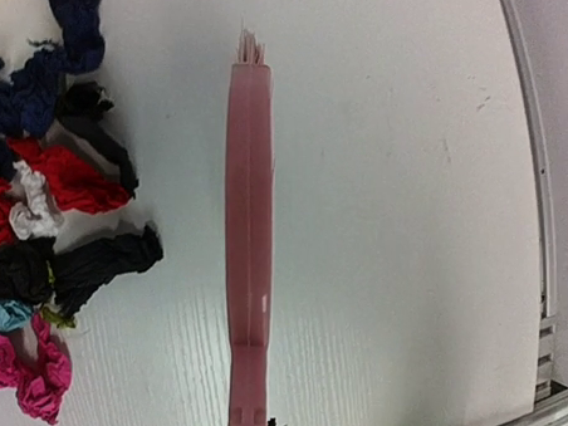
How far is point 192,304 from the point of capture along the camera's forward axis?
0.285 metres

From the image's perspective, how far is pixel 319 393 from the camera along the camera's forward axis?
0.302 metres

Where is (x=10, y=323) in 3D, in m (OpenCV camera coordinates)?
(-0.185, 0.074, 0.247)

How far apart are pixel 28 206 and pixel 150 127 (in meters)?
0.101

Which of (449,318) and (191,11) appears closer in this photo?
(191,11)

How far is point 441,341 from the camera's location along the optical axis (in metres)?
0.320

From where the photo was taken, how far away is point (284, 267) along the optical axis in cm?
29.7

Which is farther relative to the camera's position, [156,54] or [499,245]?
[499,245]

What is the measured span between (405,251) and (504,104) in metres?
0.158

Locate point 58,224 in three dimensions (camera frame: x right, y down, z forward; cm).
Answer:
(-15.2, 0.6, 26.5)

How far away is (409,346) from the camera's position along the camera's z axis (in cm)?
31.5

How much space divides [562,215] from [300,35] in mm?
282

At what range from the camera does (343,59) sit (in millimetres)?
306

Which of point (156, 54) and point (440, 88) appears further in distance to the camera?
point (440, 88)

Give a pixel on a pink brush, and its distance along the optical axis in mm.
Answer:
(248,210), 91 mm

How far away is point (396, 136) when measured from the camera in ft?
1.027

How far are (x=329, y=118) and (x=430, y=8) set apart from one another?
0.139 meters

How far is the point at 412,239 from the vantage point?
315mm
